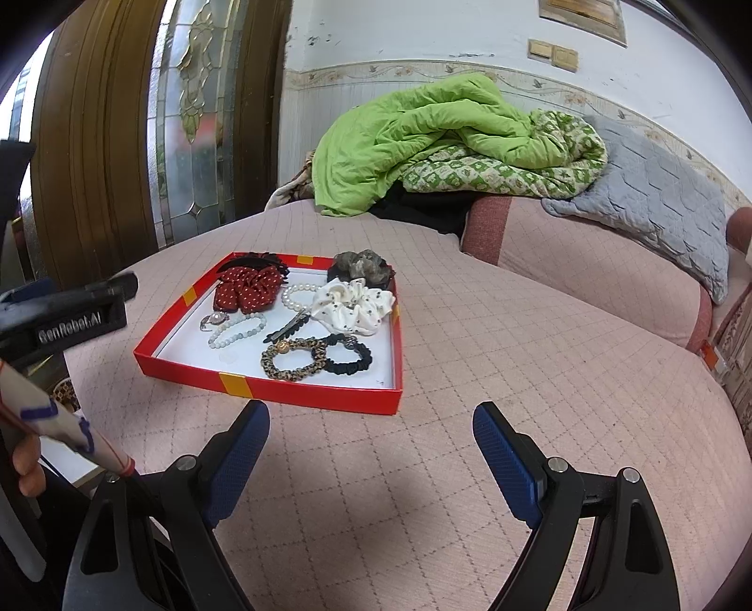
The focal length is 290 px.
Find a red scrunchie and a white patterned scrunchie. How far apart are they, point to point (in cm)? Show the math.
Red scrunchie: pixel (249, 289), depth ~ 33.1 cm
White patterned scrunchie: pixel (351, 306), depth ~ 33.9 cm
Difference in the image plane ~ 12.7 cm
Depth difference = 33.9 - 33.1 = 0.8 cm
Straight-line distance = sqrt(difference in the image plane**2 + depth difference**2) = sqrt(12.7**2 + 0.8**2) = 12.7 cm
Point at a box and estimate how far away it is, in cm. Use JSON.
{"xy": [173, 353], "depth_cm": 26.3}
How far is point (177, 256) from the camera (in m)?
0.477
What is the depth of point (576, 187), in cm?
50.4
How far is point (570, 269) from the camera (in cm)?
56.0
